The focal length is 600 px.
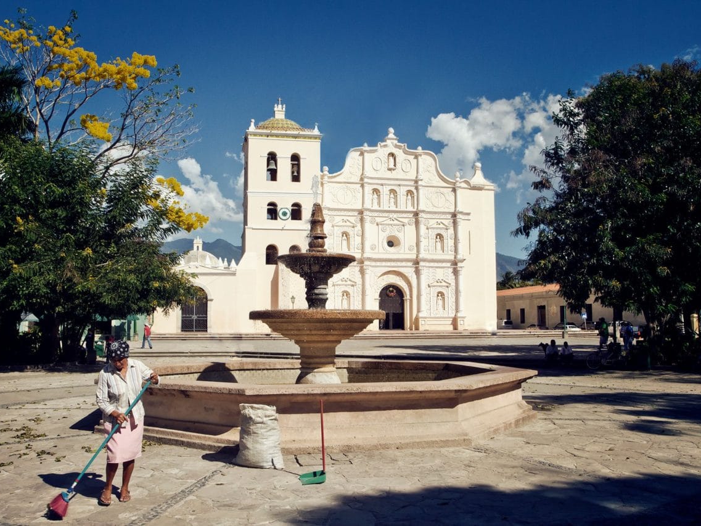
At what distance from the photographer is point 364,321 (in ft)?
22.7

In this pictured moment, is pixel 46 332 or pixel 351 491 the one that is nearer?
pixel 351 491

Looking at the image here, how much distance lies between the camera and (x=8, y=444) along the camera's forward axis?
6.27 metres

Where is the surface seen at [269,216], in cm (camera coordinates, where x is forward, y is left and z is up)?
(3404, 461, 262)

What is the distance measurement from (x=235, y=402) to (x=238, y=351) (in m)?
16.6

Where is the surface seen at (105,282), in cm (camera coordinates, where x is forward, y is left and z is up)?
(1357, 553, -45)

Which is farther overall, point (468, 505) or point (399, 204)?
point (399, 204)

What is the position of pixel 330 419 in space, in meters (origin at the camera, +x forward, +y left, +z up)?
(5.53, 0.19, -1.44)

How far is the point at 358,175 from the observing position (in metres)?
36.2

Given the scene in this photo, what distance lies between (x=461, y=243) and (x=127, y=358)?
33.5 meters

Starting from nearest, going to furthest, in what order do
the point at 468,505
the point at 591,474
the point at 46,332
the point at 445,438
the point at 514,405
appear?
the point at 468,505 < the point at 591,474 < the point at 445,438 < the point at 514,405 < the point at 46,332

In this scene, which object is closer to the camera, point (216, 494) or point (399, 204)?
point (216, 494)

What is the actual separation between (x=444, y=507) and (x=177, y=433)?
9.73 feet

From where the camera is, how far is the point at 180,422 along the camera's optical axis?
19.7 feet

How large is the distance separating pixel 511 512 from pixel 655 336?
45.0ft

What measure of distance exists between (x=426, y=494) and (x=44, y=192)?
1272 cm

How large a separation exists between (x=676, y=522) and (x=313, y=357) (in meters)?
4.36

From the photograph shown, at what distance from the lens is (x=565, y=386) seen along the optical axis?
11.3 metres

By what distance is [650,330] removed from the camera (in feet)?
52.5

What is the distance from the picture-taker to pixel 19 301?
13111 mm

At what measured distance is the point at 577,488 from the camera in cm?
445

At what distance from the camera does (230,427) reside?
564 centimetres

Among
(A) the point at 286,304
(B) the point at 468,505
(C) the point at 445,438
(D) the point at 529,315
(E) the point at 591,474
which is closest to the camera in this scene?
(B) the point at 468,505
